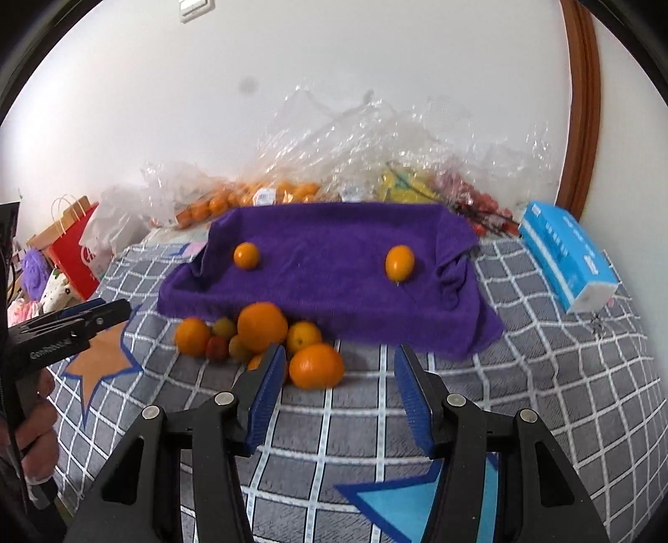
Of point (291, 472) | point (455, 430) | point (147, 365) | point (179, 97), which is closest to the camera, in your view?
point (455, 430)

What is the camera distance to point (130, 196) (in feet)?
1.04

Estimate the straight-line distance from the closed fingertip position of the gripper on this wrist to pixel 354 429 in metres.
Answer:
0.09

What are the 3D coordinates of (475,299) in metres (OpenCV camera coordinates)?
(0.124, 0.013, 0.210)

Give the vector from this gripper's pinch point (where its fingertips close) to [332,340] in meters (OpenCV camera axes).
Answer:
(-0.007, 0.015, 0.108)

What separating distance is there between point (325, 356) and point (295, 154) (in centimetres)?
36.9

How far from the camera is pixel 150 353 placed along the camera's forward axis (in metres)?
0.23

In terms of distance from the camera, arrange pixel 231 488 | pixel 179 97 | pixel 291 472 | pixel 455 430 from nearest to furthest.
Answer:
pixel 231 488 < pixel 455 430 < pixel 291 472 < pixel 179 97

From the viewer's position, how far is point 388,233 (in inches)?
13.76

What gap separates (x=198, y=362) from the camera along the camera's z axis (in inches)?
8.85

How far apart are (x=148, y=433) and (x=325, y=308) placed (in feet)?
0.58

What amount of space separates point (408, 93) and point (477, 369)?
45.5 centimetres

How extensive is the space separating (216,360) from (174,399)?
61mm

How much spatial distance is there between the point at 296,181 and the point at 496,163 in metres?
0.36

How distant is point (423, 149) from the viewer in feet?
1.05

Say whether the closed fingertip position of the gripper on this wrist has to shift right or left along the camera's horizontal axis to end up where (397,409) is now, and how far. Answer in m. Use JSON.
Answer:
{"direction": "right", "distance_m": 0.044}

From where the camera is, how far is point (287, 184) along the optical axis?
0.43 m

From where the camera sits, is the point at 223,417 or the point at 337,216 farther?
the point at 337,216

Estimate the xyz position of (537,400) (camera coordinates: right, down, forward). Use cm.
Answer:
(16.4, 9.6, 14.9)

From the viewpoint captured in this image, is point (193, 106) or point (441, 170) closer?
point (441, 170)

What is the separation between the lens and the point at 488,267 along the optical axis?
0.934ft

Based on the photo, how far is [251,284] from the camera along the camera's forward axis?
29.9 cm

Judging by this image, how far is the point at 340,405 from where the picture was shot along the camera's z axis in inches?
7.40

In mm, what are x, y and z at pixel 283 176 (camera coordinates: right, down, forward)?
(-100, -195, 431)

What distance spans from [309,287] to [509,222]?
0.33 m

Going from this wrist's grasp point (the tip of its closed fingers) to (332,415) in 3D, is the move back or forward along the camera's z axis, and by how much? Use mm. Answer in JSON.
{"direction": "forward", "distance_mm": 53}

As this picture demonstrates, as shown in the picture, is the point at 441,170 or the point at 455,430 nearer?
the point at 455,430
